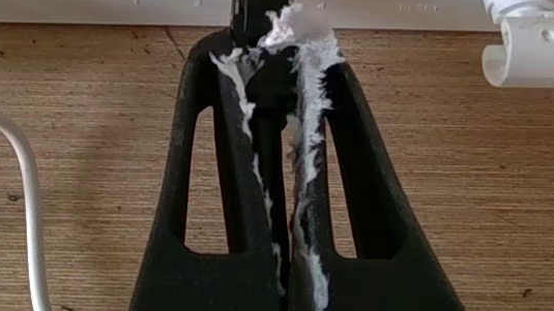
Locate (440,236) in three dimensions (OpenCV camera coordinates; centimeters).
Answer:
(3.3, 1.6, 14.5)

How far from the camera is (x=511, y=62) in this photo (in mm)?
130

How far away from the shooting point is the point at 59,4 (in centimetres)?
14.1

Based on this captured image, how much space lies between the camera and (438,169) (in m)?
0.15

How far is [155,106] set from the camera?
146mm

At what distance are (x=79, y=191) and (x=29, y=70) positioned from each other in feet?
0.10

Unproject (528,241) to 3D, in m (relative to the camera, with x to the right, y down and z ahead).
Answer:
(0.050, 0.017, 0.146)

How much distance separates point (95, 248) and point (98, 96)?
33mm

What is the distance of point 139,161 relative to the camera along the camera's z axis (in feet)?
0.47

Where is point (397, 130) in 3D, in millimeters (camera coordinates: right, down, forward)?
(26, -6, 154)

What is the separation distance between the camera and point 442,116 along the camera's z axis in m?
0.15

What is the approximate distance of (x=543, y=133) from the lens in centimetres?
15.5

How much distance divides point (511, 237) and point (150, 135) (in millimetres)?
77

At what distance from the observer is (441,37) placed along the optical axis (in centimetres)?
16.2

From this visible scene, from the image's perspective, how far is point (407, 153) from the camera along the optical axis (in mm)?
152
